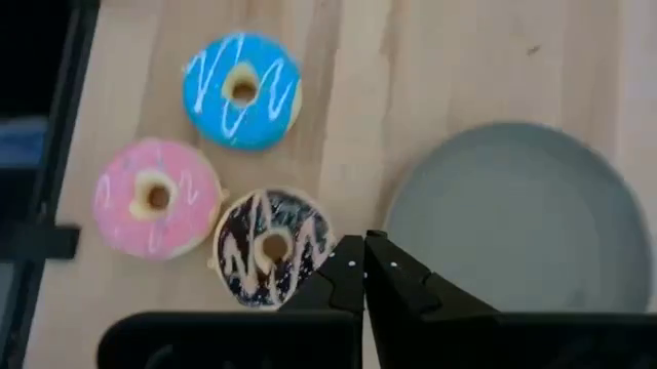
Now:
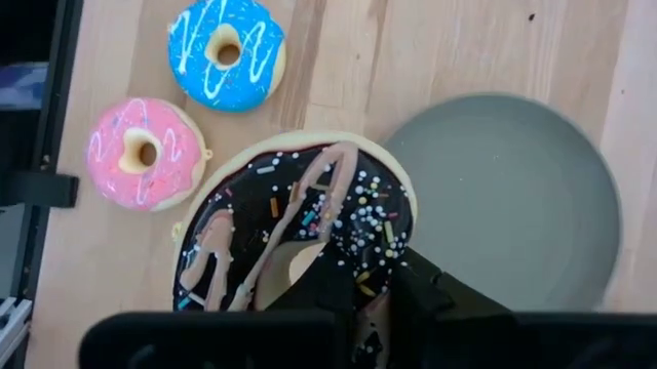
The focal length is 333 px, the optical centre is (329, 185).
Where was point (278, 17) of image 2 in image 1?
[294, 56]
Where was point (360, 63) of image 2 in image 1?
[375, 97]
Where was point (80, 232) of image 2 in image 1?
[80, 287]
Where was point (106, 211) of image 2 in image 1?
[110, 262]
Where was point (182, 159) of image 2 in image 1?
[199, 200]
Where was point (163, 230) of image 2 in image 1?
[176, 278]
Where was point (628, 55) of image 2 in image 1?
[626, 82]
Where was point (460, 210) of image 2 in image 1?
[487, 240]
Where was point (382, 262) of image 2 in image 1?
on the gripper
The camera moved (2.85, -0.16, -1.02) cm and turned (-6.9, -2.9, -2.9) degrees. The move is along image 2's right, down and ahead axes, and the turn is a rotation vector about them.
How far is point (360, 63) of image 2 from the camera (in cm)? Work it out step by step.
Match in image 1: (375, 97)
Lens distortion: small
Without the rotation = (375, 97) rotated by (6.9, 2.9, 2.9) degrees = (400, 55)
Parallax in x = 400 - 360 = 40 px
Pixels from centre = 400 - 329 = 71 px
Depth = (focal length * move right - pixels from centre * move ahead) / parallax = (333 * 2.85 - 71 * (-1.02)) / 40 = (949.05 - (-72.42)) / 40 = 1021.47 / 40 = 25.5 cm
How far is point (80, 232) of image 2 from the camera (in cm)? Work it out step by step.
Match in image 1: (80, 287)
Lens distortion: small
Without the rotation = (80, 287) rotated by (6.9, 2.9, 2.9) degrees = (108, 230)
Parallax in x = 108 - 80 = 28 px
Pixels from centre = 108 - 329 = -221 px
Depth = (focal length * move right - pixels from centre * move ahead) / parallax = (333 * 2.85 - (-221) * (-1.02)) / 28 = (949.05 - 225.42) / 28 = 723.63 / 28 = 25.8 cm
